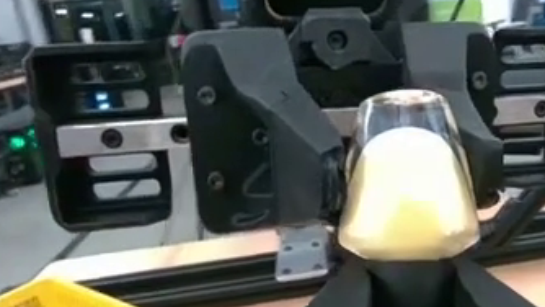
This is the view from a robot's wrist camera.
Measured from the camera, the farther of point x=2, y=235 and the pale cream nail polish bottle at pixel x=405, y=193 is point x=2, y=235.
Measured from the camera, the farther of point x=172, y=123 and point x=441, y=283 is point x=172, y=123.
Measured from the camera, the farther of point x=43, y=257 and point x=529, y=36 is point x=43, y=257.
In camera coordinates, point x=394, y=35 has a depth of 182 millimeters.
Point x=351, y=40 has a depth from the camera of 179 millimeters.
